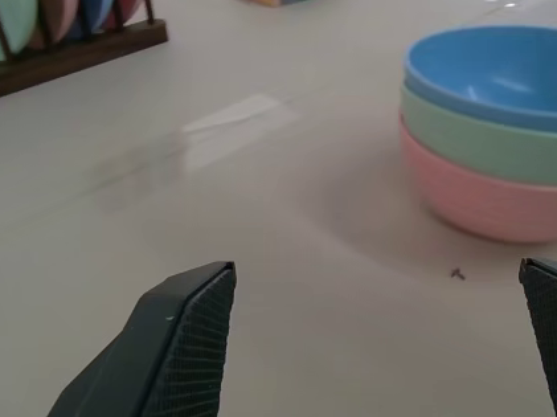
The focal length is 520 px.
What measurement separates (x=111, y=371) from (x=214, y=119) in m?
0.37

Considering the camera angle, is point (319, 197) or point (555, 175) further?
point (319, 197)

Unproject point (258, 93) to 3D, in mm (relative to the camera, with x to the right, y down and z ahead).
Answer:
(-16, -99, 461)

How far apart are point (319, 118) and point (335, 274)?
0.18 meters

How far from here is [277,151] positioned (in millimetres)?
374

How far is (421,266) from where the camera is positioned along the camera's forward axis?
26.1cm

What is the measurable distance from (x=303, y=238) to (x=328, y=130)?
13.5cm

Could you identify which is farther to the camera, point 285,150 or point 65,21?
point 65,21

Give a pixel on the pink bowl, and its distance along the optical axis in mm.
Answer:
(514,203), 228 mm

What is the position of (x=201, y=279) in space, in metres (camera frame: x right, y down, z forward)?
(-0.013, 0.012, 0.089)

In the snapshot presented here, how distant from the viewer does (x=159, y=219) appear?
31.6 cm

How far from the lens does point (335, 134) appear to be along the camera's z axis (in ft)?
1.28

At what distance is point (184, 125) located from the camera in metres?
0.42

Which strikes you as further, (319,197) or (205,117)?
(205,117)

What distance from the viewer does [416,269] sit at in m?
0.26

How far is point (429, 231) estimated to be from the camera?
283 mm

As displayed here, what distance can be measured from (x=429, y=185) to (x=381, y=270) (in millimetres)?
49

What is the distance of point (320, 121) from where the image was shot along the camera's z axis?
1.344 ft

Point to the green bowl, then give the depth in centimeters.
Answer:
(523, 151), 21.5 centimeters
